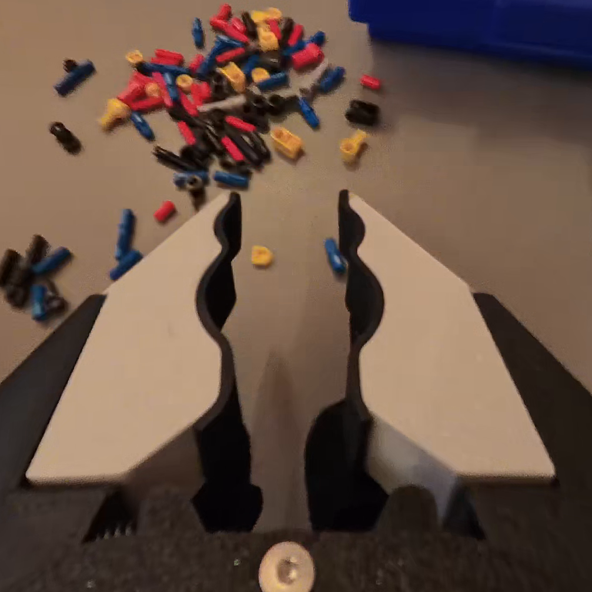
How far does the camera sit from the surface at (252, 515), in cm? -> Depth: 17.3 centimetres.
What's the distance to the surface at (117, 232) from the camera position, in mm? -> I'd say 210 millimetres.
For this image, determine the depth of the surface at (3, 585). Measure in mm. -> Maybe 56 millimetres.
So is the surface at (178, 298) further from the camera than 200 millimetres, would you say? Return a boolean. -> False
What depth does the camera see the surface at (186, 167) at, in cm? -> Its depth is about 21.6 centimetres.
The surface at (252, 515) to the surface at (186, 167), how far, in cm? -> The distance is about 14.7 centimetres.
